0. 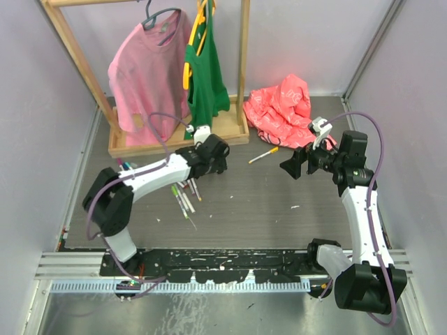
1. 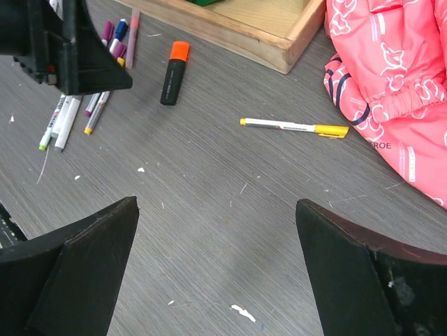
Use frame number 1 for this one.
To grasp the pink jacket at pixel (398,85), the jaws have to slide right.
